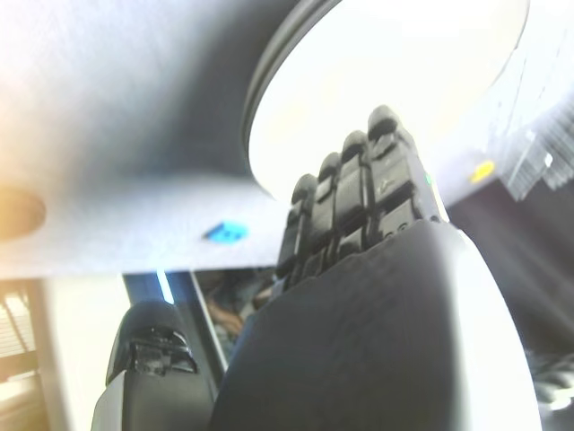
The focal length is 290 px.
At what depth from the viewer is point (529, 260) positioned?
76.5 cm

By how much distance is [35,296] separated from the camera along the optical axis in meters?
0.46

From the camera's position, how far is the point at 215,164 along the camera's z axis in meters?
0.21

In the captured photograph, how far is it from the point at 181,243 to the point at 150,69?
191 millimetres

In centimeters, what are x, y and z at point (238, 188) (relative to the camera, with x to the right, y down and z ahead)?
(-6.0, -3.6, 25.6)

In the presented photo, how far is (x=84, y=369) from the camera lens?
43.9cm

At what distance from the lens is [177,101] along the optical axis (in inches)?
6.09

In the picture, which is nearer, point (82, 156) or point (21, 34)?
point (21, 34)

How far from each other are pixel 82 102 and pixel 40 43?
1.15 inches

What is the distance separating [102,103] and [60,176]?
55 mm

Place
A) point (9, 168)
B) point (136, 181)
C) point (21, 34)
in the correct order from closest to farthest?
point (21, 34) < point (9, 168) < point (136, 181)

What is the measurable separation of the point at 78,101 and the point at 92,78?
0.045 ft

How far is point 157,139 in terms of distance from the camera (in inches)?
6.70

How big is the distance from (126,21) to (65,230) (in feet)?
0.49

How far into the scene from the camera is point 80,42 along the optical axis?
11.1cm

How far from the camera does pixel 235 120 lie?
0.612 feet

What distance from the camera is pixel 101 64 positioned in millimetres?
121

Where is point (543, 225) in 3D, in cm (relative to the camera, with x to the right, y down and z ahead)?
(60.0, -0.9, 74.6)

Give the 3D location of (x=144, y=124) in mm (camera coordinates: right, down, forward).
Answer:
(-86, -56, 157)

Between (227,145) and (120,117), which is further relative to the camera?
(227,145)

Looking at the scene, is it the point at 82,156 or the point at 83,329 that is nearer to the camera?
the point at 82,156

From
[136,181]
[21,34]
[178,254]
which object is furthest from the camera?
[178,254]

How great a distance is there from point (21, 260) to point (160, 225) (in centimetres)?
9.3
